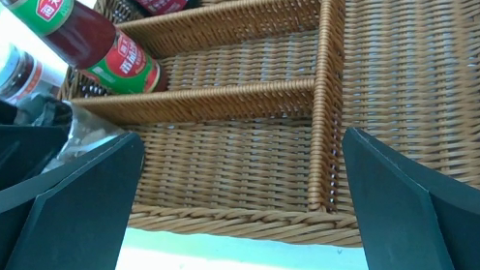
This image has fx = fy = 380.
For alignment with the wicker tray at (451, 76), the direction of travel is right.
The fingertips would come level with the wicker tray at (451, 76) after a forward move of 4.0in.
